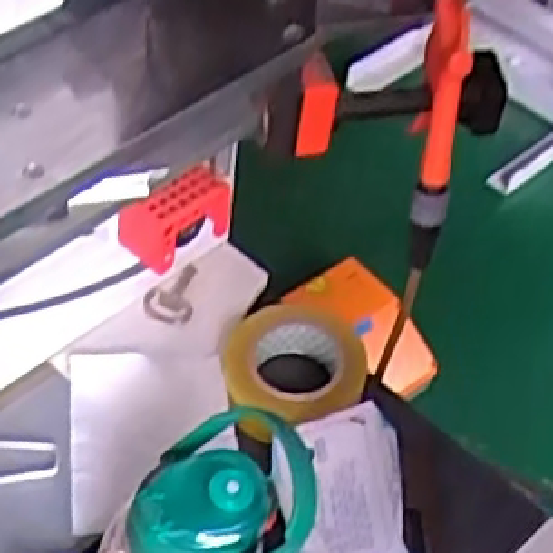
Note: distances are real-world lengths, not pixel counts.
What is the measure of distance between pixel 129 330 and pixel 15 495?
0.216 m

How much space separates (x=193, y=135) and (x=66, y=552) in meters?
0.346

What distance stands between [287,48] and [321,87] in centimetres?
3.9

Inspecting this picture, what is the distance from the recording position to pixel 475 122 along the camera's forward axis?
0.871m

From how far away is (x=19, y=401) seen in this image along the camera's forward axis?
0.871 m

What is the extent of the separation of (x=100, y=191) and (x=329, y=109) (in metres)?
0.204

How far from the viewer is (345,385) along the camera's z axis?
37.11 inches

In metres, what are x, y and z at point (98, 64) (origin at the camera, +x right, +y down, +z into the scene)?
(-0.121, -0.143, 0.698)

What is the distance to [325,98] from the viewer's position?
75.0 cm

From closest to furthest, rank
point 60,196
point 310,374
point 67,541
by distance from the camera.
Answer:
point 60,196 < point 67,541 < point 310,374

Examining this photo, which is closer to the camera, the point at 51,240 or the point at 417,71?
the point at 51,240

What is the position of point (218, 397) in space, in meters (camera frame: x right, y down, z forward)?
(-0.053, 0.111, 0.924)

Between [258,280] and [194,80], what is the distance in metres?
0.378

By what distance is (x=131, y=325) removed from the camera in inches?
38.40

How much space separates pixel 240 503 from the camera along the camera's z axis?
637 millimetres

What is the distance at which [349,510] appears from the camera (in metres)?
0.800

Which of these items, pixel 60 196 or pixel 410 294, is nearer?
pixel 60 196

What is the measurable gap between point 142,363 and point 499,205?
70.29 inches

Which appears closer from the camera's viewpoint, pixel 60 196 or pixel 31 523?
pixel 60 196

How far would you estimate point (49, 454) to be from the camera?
0.838 metres

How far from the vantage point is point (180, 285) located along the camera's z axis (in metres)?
1.021

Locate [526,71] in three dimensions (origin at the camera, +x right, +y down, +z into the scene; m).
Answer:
(0.657, -0.538, 2.840)

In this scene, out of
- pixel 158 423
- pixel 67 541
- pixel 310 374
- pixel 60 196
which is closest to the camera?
pixel 60 196
